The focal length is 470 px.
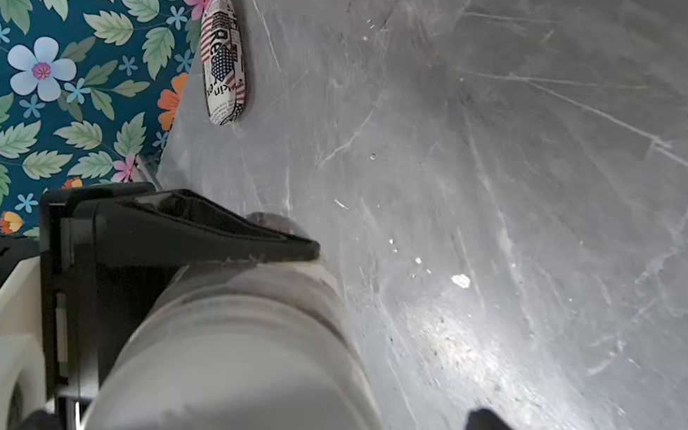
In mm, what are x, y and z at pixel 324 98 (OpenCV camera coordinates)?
(-21, -108, 463)

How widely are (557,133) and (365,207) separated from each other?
0.154 metres

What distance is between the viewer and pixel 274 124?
0.511 m

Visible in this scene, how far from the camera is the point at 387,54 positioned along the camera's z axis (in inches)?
16.43

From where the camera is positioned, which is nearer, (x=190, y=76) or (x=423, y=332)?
(x=423, y=332)

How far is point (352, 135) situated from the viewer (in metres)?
0.437

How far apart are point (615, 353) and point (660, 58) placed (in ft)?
0.510

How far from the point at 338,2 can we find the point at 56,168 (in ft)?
1.682

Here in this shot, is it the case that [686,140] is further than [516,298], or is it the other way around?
[516,298]

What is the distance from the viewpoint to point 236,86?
526mm

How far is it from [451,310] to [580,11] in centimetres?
20.2

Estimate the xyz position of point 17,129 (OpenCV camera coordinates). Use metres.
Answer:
(-0.476, -0.115, 0.603)

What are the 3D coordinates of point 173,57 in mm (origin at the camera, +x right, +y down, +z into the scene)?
(-267, -233, 693)

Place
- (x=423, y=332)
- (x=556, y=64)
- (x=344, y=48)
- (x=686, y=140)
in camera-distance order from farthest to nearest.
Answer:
(x=344, y=48), (x=423, y=332), (x=556, y=64), (x=686, y=140)

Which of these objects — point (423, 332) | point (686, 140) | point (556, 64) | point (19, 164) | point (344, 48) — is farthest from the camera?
point (19, 164)

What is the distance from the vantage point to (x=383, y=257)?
410mm

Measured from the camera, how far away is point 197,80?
2.081 ft

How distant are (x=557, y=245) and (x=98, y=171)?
66.5 cm

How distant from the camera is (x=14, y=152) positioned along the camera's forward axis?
61.7 centimetres

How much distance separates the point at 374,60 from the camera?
1.395ft

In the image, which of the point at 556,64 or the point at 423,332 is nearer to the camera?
the point at 556,64

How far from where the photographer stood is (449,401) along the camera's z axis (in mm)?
368

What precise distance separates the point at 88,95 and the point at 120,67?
63 mm
